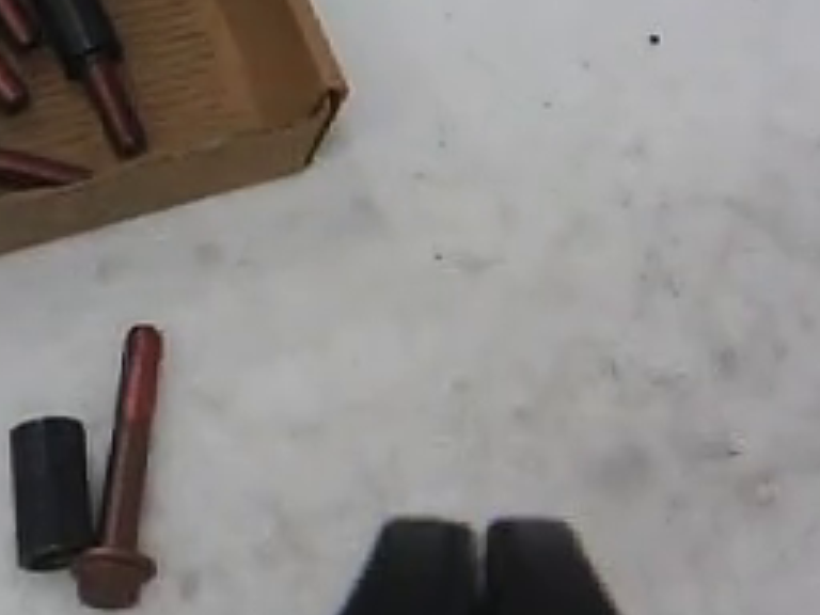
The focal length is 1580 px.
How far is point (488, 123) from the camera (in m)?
0.487
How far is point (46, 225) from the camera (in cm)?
41.3
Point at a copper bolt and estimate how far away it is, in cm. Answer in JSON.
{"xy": [110, 571], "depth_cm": 37.4}
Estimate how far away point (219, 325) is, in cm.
42.9
